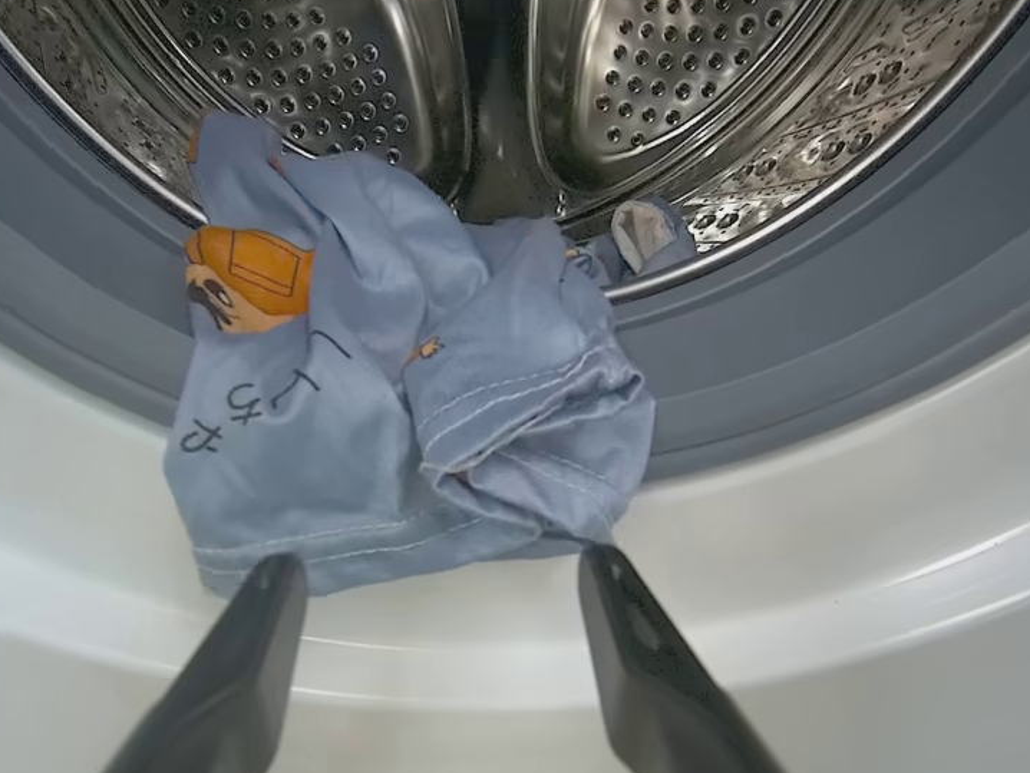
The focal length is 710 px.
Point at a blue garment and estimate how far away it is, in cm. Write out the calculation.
Position in the image: (410, 433)
Endpoints: (194, 351), (647, 393)
Apparent size = √((647 − 194)² + (393 − 351)²) = 455 px
Physical size ≈ 10.2 cm
Distance from the camera = focal length × physical size ÷ apparent size = 710 × 10.2 ÷ 455 = 15.9 cm
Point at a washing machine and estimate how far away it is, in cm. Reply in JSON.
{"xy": [1003, 347], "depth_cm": 15.6}
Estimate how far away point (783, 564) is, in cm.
20.0
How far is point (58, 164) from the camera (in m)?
0.163
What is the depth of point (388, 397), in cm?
15.5
